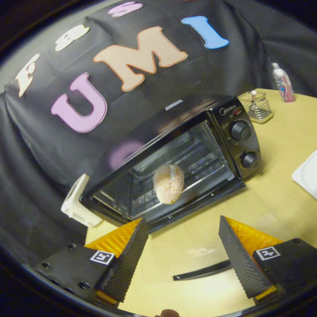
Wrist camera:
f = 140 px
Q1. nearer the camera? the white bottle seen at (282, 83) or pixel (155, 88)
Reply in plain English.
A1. The white bottle seen at (282, 83) is nearer.

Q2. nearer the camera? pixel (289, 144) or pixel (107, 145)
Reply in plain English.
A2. Pixel (289, 144) is nearer.

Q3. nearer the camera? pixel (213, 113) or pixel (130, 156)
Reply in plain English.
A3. Pixel (213, 113) is nearer.

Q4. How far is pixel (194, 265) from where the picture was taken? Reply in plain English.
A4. 18.4 centimeters.

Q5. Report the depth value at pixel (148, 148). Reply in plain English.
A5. Pixel (148, 148) sits about 19.6 centimeters away.

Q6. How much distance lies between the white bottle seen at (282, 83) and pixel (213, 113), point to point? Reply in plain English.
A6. Approximately 50.1 centimeters.

